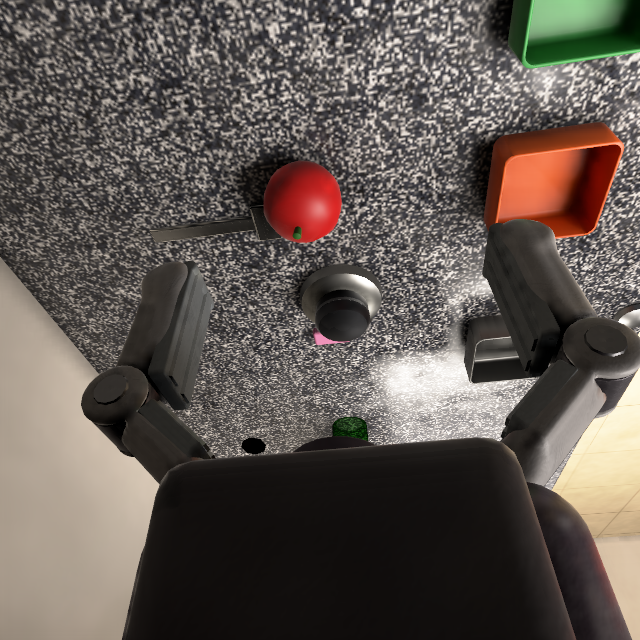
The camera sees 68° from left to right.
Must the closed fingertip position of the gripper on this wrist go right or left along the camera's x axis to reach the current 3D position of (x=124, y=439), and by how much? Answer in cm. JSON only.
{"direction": "left", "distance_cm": 4.3}

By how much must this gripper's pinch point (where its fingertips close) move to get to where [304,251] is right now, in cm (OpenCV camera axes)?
(-2.3, -6.3, 41.2)

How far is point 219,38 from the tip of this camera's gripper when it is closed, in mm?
336

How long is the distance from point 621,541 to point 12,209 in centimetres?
506.5

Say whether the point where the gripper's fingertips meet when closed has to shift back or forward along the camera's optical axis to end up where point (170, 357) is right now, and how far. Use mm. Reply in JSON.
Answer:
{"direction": "back", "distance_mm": 21}

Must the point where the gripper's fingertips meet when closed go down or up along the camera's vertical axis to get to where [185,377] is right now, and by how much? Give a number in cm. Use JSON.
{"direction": "down", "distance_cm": 2.7}

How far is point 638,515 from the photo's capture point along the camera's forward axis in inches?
147.36

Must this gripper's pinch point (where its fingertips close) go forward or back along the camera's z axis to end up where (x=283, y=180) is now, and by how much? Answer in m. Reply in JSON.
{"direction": "forward", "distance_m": 0.298}

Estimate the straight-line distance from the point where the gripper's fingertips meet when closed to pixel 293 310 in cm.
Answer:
48.5

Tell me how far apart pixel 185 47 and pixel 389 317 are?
377mm

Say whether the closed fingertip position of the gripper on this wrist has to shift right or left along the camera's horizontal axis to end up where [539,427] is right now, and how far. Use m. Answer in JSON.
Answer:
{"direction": "right", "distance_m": 0.029}

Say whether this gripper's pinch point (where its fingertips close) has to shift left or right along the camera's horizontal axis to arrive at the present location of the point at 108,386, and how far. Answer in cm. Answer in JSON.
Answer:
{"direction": "left", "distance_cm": 4.6}

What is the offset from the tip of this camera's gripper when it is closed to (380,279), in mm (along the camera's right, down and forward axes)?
(67, -34, 446)

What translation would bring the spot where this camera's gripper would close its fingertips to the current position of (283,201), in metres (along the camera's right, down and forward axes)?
(-0.037, -0.090, 0.296)

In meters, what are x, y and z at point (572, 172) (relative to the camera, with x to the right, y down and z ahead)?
(0.245, -0.143, 0.460)

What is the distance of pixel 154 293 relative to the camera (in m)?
0.109

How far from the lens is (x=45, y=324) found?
0.592 meters

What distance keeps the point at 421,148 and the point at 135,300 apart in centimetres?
37.8

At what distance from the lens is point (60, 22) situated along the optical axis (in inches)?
14.19

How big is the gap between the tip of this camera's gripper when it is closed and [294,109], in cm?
34.0
